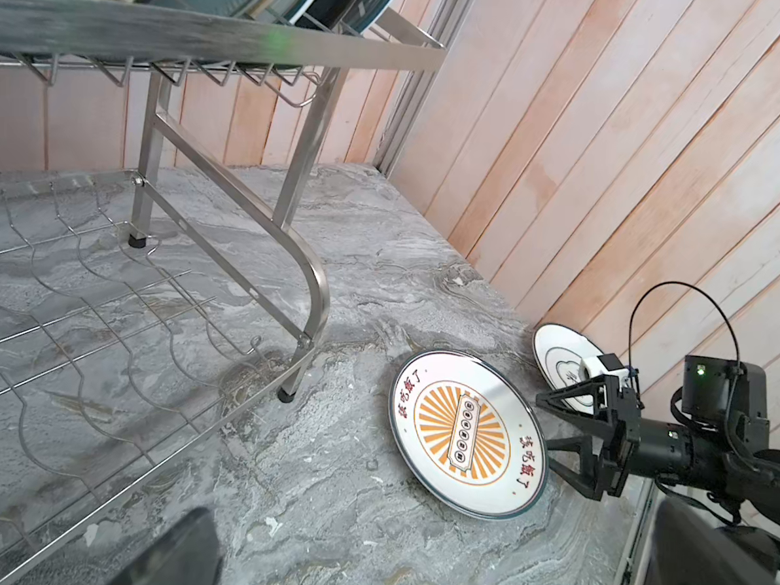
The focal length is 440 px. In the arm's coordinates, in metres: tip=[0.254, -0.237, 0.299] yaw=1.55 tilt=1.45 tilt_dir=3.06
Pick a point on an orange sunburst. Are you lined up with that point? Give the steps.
Orange sunburst: at (465, 435)
Spot straight below the gripper: below the image
Offset right in the image ≈ 0.184 m
Offset up in the image ≈ 0.272 m
Image right, in the arm's axes = (cos(yaw), sin(yaw)) = (cos(1.55), sin(1.55)) = (0.021, 1.000)
Image up, in the arm's axes = (-sin(yaw), cos(yaw)) = (-1.000, 0.021)
Move = offset right · image right + offset up · image up = 0.184 · (0.021, 1.000) + 0.272 · (-1.000, 0.021) = (-0.268, 0.190) m
Target = tip + move = (0.254, -0.237) + (-0.268, 0.190) = (-0.014, -0.047) m
Length of the move = √((-0.268)² + 0.190²) = 0.329 m
Lined up (within 0.02 m)? 0.329 ≥ 0.02, so no
